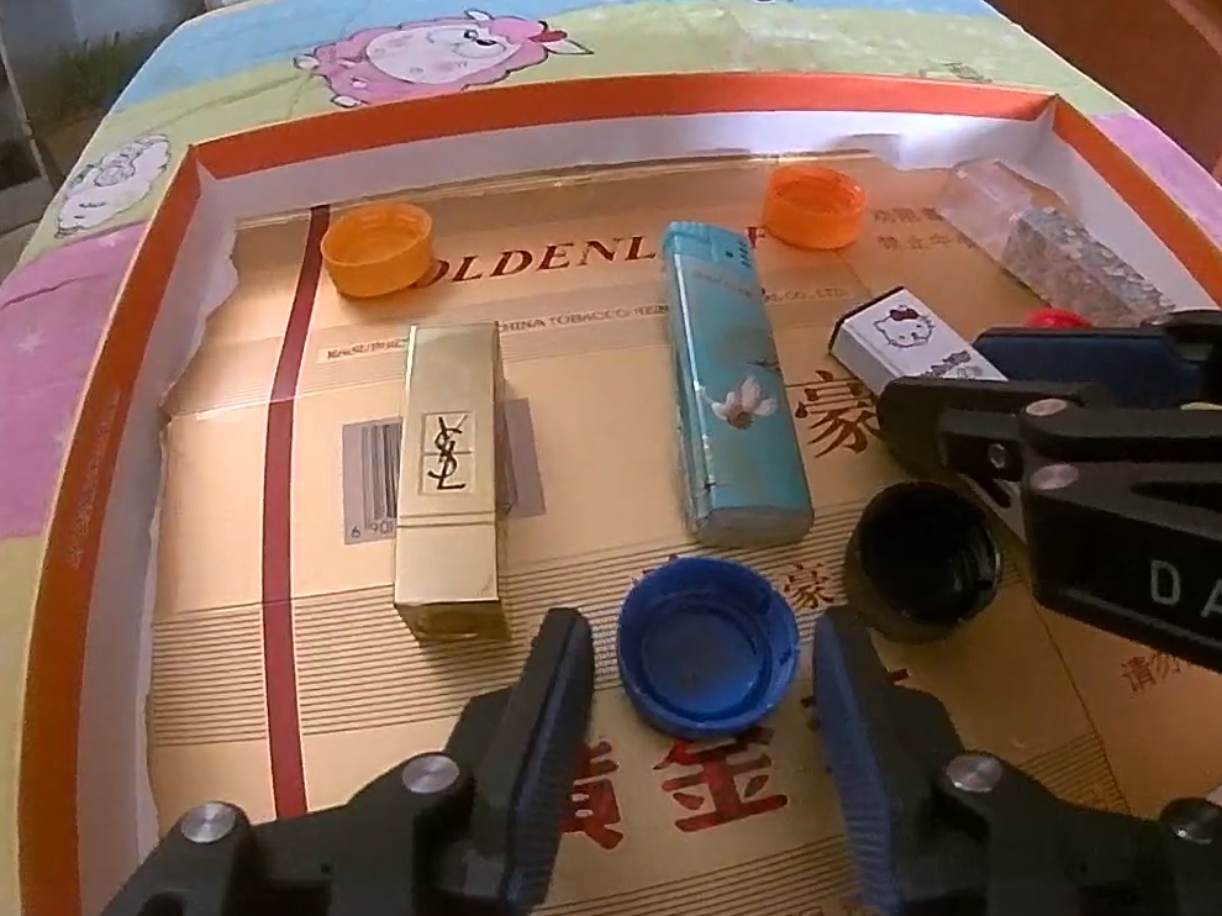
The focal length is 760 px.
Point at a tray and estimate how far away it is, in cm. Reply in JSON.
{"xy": [594, 95], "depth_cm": 20.7}
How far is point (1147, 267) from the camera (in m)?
0.220
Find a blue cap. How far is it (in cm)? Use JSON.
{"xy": [706, 647], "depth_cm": 12.8}
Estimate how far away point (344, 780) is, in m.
0.109
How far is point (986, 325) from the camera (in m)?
0.197
